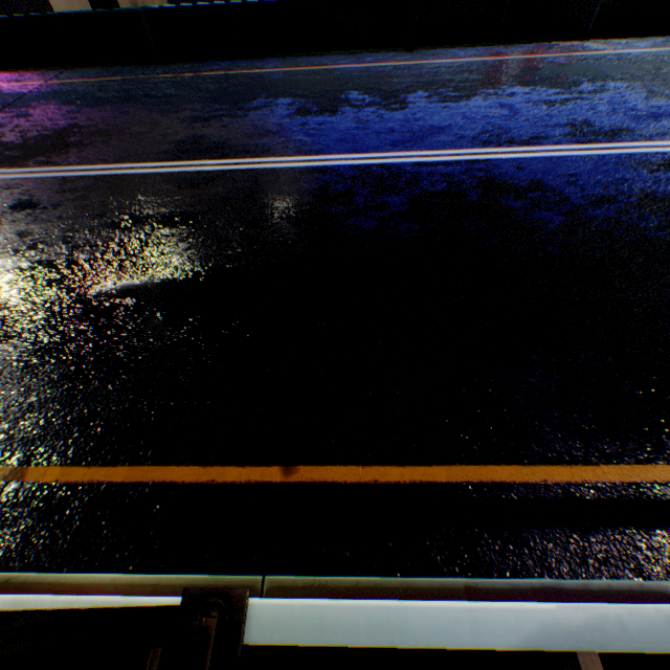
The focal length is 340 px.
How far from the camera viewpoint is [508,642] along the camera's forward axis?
121 centimetres

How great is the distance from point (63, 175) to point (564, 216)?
9073 millimetres

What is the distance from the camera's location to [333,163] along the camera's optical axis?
6.40 m

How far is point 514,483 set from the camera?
279 cm

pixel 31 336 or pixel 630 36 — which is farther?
pixel 630 36

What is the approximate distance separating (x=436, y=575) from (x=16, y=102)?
1511 centimetres

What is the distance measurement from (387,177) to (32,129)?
8940 millimetres

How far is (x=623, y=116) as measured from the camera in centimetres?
711

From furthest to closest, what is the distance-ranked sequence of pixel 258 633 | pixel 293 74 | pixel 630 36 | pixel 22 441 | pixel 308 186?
pixel 630 36, pixel 293 74, pixel 308 186, pixel 22 441, pixel 258 633

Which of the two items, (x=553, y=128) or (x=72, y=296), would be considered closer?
(x=72, y=296)

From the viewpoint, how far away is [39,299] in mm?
4430

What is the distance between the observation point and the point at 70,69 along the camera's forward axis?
37.7 ft

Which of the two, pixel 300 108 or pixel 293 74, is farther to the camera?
pixel 293 74

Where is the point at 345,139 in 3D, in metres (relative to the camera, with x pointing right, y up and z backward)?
(0.23, 4.10, -7.04)

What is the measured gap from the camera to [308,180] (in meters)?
6.05

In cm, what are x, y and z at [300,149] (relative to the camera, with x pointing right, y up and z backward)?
(-70, 380, -686)

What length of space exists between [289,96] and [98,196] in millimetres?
5591

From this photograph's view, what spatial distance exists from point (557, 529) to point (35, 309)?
612 cm

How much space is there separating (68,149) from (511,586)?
1050cm

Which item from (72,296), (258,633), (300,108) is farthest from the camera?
(300,108)

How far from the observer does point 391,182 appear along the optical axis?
587 cm

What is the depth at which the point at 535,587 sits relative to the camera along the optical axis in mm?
2305

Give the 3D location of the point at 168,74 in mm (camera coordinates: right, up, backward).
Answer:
(-5276, 8221, -10586)
